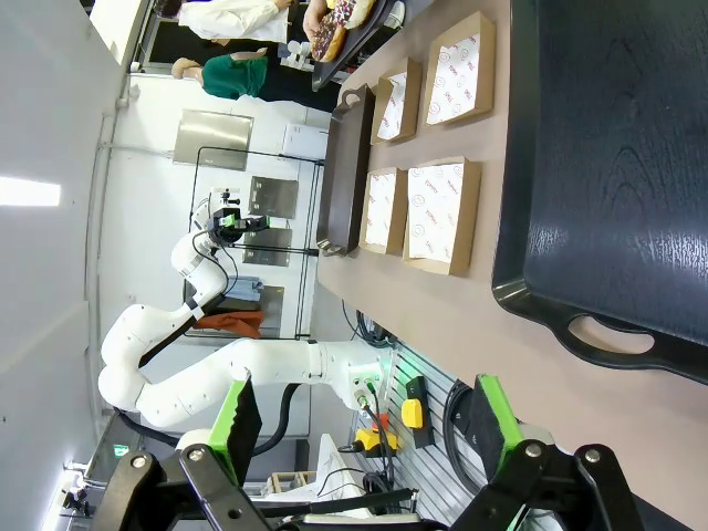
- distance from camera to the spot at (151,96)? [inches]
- Around 135.4 inches
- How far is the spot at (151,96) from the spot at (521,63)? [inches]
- Around 163.6 inches
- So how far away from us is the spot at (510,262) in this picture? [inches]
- Around 15.0 inches
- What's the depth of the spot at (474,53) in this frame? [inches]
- Around 17.4 inches
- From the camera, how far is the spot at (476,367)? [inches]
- Around 17.4 inches
